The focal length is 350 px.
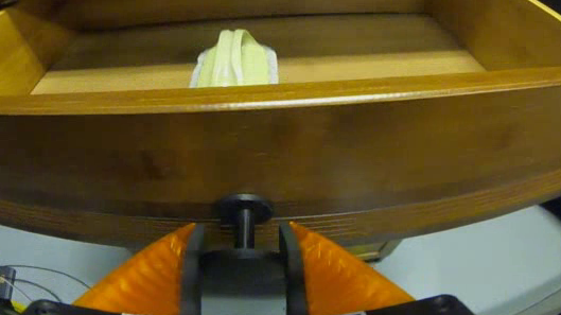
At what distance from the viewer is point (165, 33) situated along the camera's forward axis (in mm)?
379

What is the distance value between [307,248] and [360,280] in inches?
1.15

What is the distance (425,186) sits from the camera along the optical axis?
156 millimetres

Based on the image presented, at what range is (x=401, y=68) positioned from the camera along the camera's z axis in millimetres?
317

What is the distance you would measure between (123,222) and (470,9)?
383 mm

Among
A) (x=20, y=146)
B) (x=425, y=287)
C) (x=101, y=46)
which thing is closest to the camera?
(x=20, y=146)

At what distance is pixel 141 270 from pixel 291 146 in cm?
7.5

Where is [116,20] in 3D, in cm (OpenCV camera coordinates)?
(-21.3, -19.5, 37.8)

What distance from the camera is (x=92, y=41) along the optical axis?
1.218 ft

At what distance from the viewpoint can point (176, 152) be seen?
0.425ft

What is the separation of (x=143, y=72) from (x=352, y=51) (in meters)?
0.219

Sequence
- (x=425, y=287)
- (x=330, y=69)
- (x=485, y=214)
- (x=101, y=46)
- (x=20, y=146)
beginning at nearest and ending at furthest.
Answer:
(x=20, y=146) → (x=485, y=214) → (x=330, y=69) → (x=101, y=46) → (x=425, y=287)

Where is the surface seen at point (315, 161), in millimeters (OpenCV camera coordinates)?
(14, 2, 137)

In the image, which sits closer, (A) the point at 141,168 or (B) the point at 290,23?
(A) the point at 141,168

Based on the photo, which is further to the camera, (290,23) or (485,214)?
(290,23)

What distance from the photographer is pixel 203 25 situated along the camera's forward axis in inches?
15.27

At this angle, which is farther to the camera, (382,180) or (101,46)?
(101,46)

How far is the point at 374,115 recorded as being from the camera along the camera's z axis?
122 mm

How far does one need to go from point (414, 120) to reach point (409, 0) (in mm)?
348

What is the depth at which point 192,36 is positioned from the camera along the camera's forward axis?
0.371 meters

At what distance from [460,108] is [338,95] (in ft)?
0.171

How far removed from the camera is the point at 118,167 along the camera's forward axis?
0.135 meters

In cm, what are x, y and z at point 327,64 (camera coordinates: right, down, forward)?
(4.7, -10.2, 32.5)
